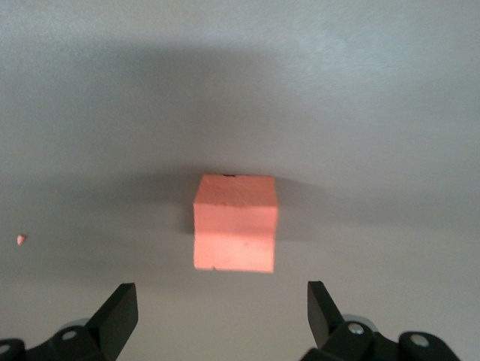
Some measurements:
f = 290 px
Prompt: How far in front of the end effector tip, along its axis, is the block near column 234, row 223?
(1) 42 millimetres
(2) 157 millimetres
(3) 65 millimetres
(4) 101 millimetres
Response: (3) 65 millimetres

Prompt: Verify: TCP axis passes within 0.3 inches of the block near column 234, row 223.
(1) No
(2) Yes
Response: (1) No

